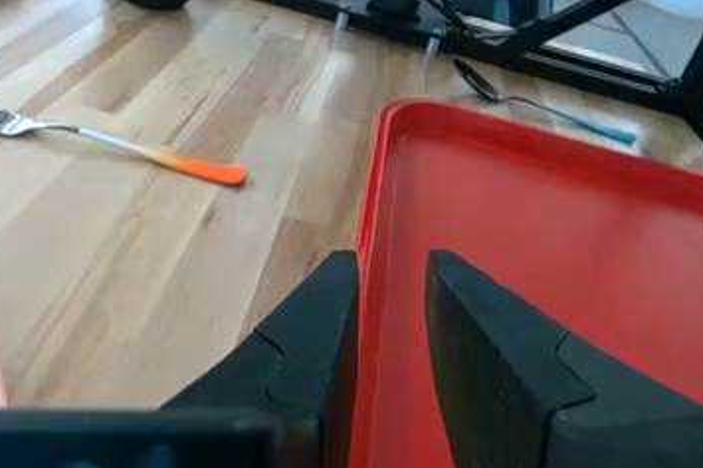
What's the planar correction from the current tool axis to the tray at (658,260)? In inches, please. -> Move 8.4 in right and 6.2 in down.
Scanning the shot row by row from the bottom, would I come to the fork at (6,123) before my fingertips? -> No.
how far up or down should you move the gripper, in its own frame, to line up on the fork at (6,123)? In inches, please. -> It's 2.2 in down in the gripper's frame.
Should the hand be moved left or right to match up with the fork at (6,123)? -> The answer is left.
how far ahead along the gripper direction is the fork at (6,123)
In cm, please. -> Something like 29.8 cm.
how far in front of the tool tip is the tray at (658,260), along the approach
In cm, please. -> Still 30.5 cm.
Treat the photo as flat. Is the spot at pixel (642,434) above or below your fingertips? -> The spot at pixel (642,434) appears below the fingertips in the photo.
